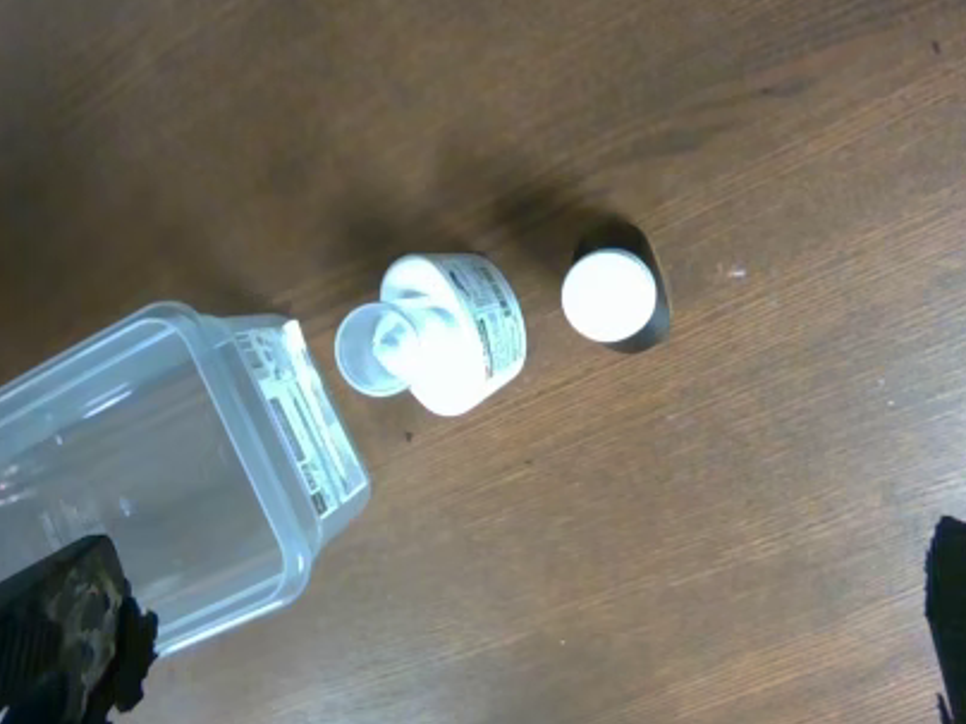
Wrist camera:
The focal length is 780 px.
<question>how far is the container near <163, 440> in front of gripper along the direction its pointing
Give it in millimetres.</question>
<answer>approx. 283mm</answer>
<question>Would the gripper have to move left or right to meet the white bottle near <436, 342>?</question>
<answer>left</answer>
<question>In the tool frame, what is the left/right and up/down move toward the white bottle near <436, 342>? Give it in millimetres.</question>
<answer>left: 22mm and down: 57mm</answer>
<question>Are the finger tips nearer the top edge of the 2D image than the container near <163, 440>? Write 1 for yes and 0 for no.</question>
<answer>0</answer>
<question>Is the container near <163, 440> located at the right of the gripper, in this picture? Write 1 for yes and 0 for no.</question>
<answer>0</answer>
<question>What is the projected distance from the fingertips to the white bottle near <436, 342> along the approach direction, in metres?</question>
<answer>approx. 0.170m</answer>
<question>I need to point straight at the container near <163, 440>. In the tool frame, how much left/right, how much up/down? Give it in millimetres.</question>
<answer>left: 186mm and down: 180mm</answer>
